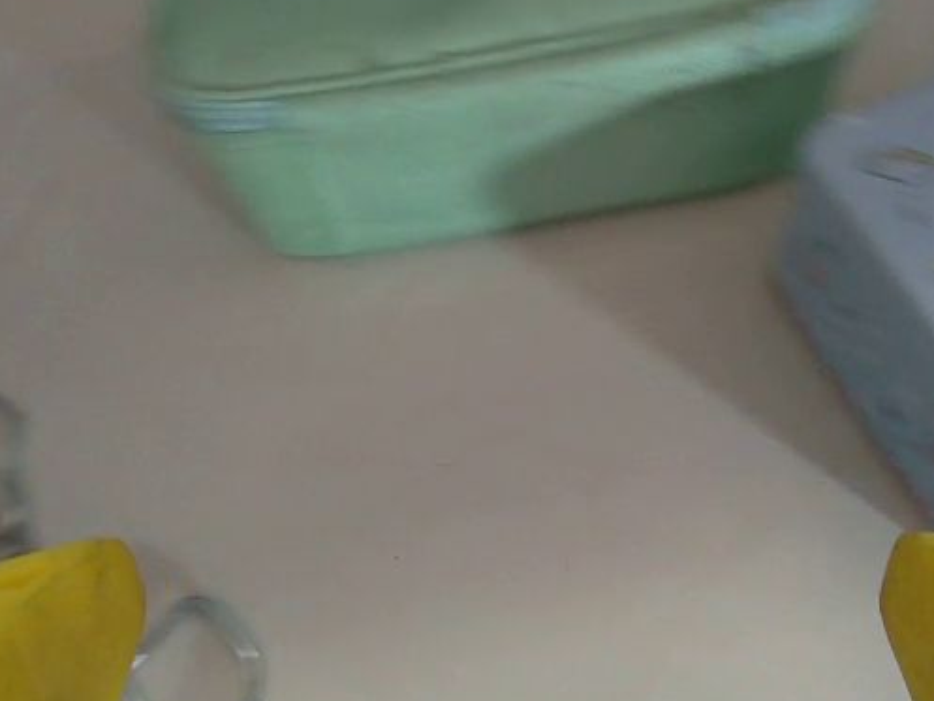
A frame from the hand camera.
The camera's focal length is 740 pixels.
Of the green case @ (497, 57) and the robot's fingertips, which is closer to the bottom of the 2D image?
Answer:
the robot's fingertips
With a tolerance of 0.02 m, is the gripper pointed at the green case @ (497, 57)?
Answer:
no
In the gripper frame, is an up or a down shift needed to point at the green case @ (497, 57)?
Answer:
up
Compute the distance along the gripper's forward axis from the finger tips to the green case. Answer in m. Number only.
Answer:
0.180
